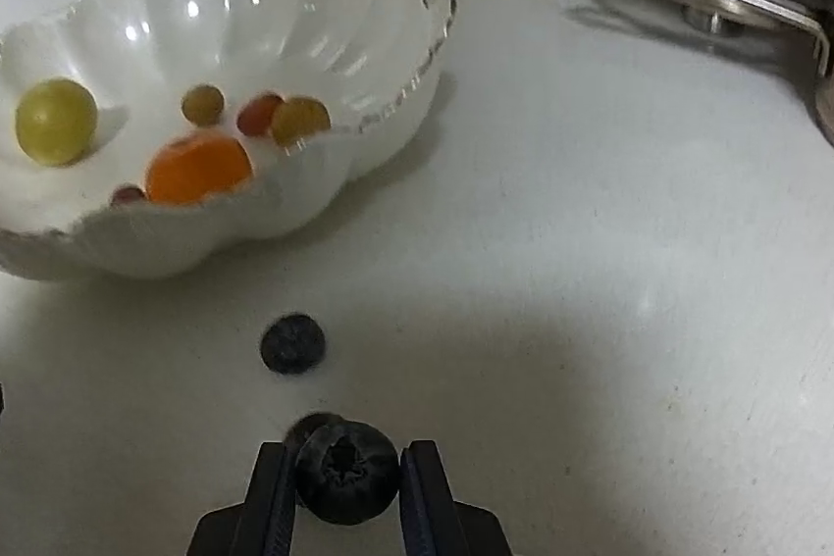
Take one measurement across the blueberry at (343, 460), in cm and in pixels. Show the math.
Actual size ≈ 2.4 cm
Edge pixels: (333, 414), (358, 524)
Size in pixels = √((358 - 333)² + (524 - 414)²) = 113 px
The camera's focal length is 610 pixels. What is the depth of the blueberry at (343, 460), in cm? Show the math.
Depth = focal length · actual size / size in pixels = 610 · 2.4 / 113 = 13.0 cm
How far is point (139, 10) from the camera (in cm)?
35.9
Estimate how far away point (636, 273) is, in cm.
22.4
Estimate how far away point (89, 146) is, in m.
0.320
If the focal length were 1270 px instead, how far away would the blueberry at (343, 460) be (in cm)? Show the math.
Depth = focal length · actual size / size in pixels = 1270 · 2.4 / 113 = 27.0 cm
